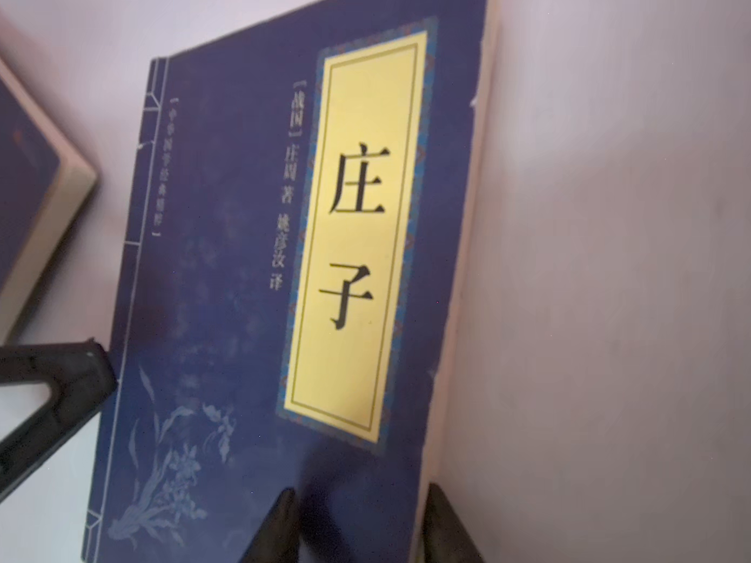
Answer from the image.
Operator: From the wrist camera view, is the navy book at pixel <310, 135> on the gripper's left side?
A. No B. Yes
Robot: B.
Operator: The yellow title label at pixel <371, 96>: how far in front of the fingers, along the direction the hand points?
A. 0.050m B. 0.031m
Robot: A.
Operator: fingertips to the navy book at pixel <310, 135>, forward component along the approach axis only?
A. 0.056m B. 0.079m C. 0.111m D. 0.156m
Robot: A.
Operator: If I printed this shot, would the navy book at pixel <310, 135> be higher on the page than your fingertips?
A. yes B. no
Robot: A.
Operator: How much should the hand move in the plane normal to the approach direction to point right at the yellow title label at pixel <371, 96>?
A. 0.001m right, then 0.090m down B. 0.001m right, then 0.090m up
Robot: B.
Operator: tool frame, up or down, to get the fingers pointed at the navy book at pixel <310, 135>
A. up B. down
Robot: A.
